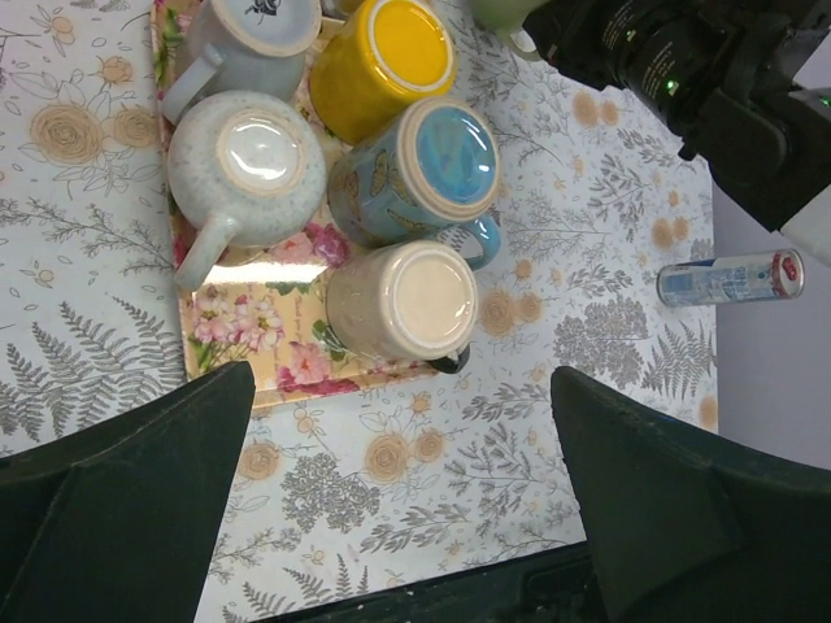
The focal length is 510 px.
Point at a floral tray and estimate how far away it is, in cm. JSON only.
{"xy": [257, 310], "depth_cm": 37.6}
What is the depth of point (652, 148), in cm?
62.4
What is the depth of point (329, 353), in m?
0.40
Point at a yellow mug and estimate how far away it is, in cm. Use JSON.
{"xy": [391, 59], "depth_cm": 34.4}
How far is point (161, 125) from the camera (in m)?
0.34
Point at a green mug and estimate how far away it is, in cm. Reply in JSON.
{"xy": [500, 22], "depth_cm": 48.7}
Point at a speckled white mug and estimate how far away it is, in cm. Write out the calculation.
Location: (247, 165)
Endpoints: (173, 193), (324, 182)
Size in the image = sqrt((324 - 173)^2 + (193 - 182)^2) = 151 px
Real size ≈ 9.0 cm
Depth = focal length * real size / size in the image = 510 * 9.0 / 151 = 30.4 cm
